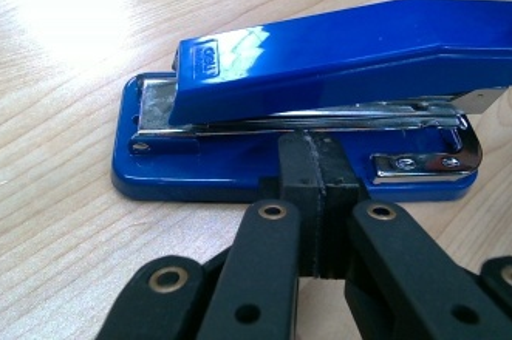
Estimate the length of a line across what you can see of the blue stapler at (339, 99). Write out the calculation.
Real span ≈ 12.9 cm
Edge pixels: (122, 101), (495, 98)
Span in pixels = sqrt((495 - 122)^2 + (101 - 98)^2) = 373 px
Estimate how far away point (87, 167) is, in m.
0.113
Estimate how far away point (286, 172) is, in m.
0.066
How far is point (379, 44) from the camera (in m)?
0.089
